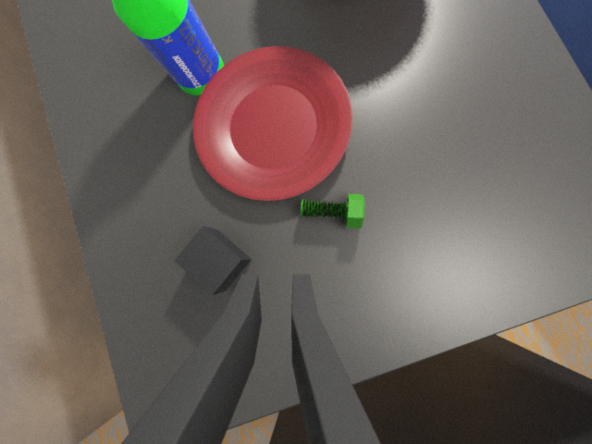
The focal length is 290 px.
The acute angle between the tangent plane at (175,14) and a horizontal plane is 90 deg.
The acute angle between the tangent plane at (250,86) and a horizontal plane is 23 deg.
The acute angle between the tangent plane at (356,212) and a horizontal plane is 0 deg.
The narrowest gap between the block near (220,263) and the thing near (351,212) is 73 millimetres.
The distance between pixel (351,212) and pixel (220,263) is 139 millimetres.
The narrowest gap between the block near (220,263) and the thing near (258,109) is 45 millimetres.
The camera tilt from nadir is 9 deg.
